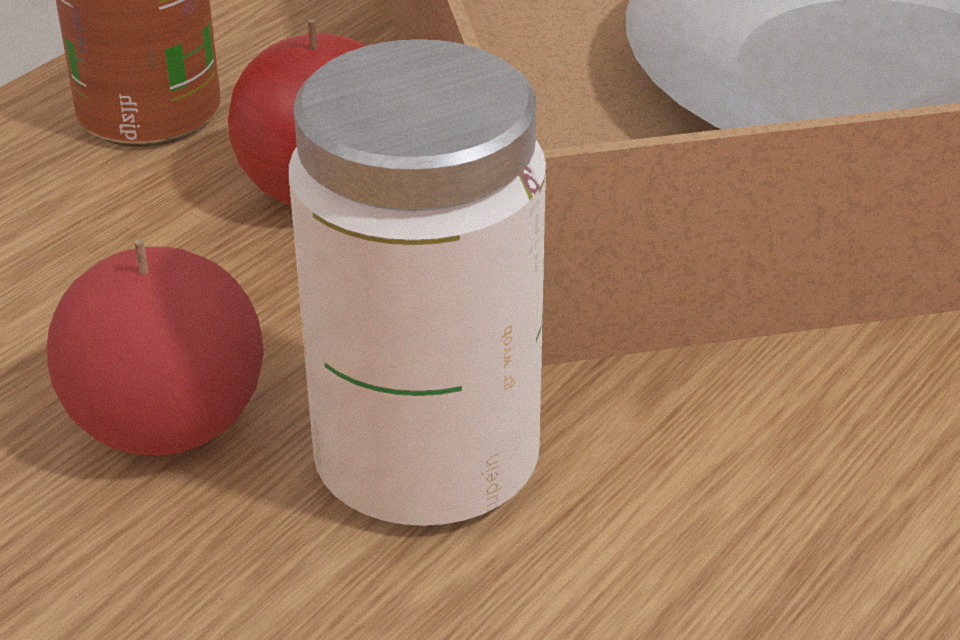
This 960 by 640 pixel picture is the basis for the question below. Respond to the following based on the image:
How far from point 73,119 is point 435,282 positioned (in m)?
0.272

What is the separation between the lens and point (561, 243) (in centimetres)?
49.8

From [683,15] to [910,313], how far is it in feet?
0.577

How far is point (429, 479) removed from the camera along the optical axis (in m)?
0.453

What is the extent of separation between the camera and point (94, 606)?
449 mm

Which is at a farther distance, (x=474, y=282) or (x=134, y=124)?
(x=134, y=124)

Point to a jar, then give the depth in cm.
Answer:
(420, 277), 41.2 cm

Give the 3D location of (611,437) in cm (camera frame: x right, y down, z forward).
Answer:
(3.8, 3.4, 50.0)

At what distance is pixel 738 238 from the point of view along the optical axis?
0.510 m

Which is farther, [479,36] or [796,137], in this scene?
[479,36]

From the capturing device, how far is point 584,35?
2.228 ft

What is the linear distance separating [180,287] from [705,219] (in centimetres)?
15.2

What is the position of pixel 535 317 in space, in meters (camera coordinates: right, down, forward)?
(0.014, -0.001, 0.445)

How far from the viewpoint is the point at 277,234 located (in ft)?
1.902

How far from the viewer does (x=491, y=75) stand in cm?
42.5

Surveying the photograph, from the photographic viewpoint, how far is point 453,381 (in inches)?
17.08

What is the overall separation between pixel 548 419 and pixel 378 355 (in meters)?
0.092
